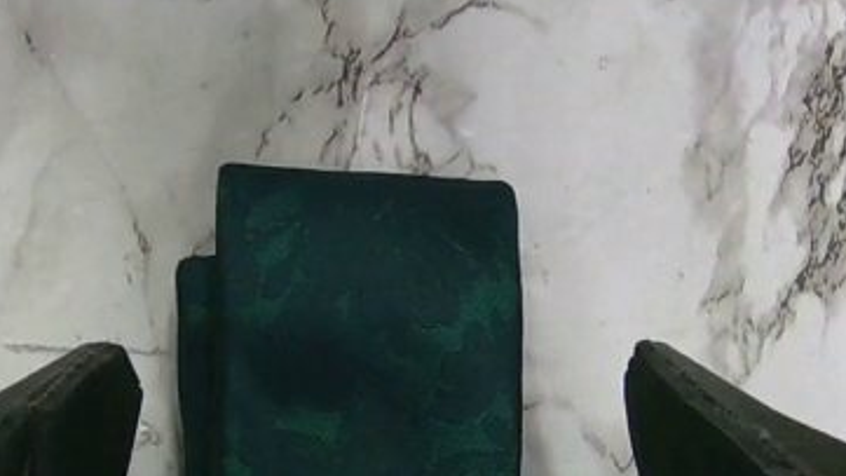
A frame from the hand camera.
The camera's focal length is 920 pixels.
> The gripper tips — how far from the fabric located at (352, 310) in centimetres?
1.0 centimeters
